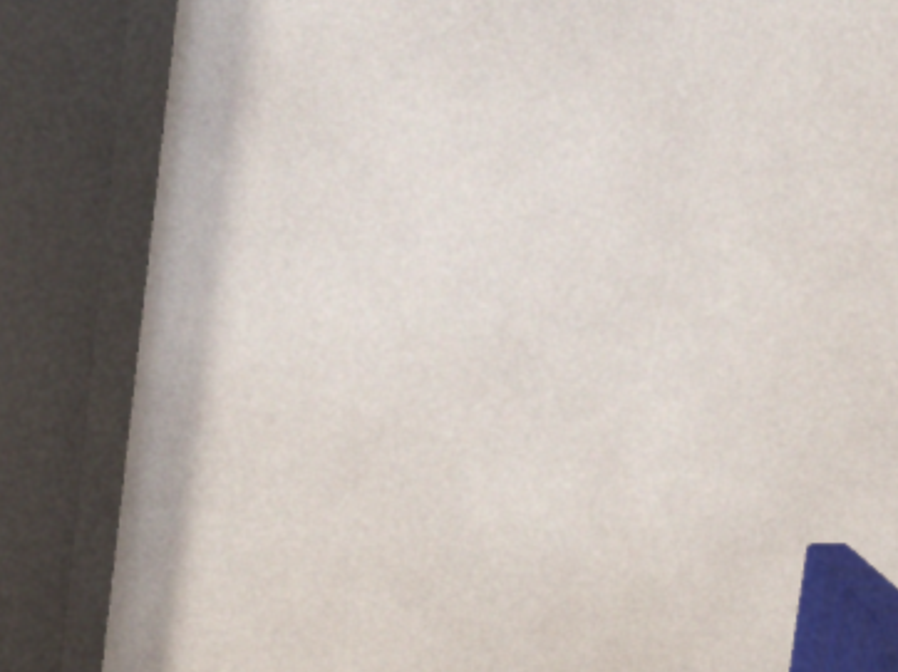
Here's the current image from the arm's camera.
If the jaws kept going straight ahead, would they pass within 0.51 inches of the point at x=152, y=388? No.
How far past the fingertips, in the pointing direction, is the point at x=152, y=388 in inches? Roughly is fine. 5 inches.
Which way should the end effector shift to line up with the point at x=152, y=636, left or right? Left.
